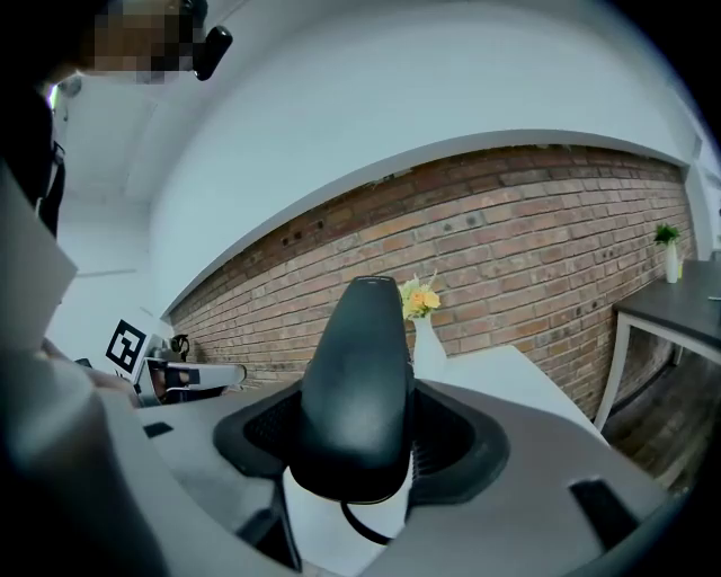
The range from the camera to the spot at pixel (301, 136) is 48.0 centimeters.
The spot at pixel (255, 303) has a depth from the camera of 81.2 centimeters.
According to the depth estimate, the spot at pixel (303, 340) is 73.6 centimeters from the camera.
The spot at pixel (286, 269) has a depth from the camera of 72.1 centimeters.
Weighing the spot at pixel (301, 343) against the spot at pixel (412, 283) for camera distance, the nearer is the spot at pixel (412, 283).
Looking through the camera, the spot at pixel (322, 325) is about 69.4 centimeters away.
